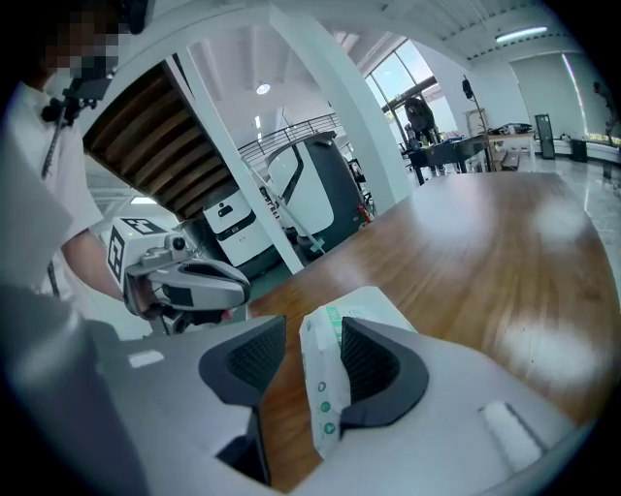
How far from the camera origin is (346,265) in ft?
1.11

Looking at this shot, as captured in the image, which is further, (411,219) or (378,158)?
(378,158)

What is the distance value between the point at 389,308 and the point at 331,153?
132.6cm

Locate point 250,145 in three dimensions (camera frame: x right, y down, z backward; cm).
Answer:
(-280.1, -456.8, -567.6)

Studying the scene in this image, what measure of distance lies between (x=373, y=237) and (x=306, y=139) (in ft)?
3.73

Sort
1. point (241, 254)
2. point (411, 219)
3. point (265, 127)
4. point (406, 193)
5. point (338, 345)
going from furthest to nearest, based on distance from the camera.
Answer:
point (265, 127), point (241, 254), point (406, 193), point (411, 219), point (338, 345)

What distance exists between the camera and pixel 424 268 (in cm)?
21.5

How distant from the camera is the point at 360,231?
0.46m

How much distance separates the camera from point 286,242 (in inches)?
41.25

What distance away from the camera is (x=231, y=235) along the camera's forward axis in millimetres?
1512

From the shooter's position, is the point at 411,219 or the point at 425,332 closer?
the point at 425,332

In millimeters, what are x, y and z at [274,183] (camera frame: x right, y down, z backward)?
(-348, -569, -1269)

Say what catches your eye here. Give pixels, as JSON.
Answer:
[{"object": "pack", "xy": [325, 387]}]

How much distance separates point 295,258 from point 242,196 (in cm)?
103.0

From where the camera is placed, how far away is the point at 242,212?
1.51 metres

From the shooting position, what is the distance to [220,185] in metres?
2.15

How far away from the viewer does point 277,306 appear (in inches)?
12.61

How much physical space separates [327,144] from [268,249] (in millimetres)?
1244
